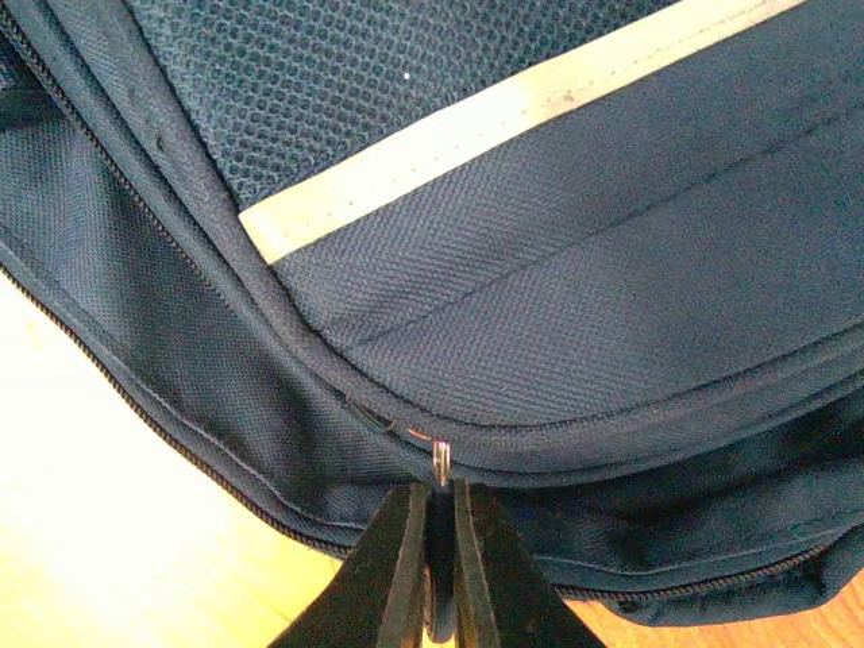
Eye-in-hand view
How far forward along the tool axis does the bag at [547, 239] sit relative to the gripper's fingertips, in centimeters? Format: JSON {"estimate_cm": 1.8}
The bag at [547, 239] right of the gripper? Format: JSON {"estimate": true}
